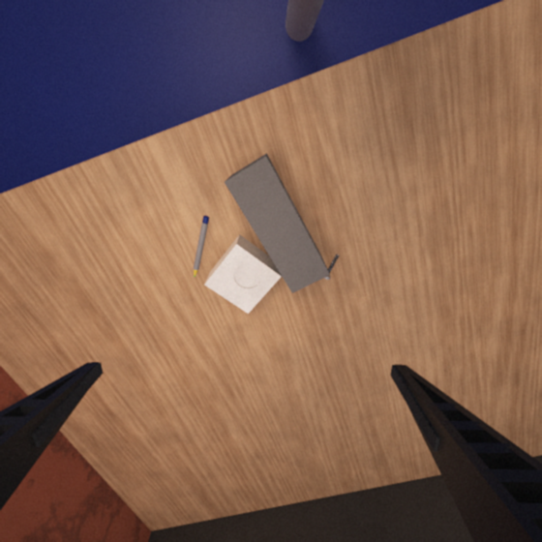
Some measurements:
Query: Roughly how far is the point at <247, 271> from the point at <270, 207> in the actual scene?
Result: 4.1 in
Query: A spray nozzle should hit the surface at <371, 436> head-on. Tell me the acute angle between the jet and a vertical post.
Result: 0 deg
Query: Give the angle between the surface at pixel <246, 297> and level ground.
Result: 0 deg
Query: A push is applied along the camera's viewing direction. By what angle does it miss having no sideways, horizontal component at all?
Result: 24 deg
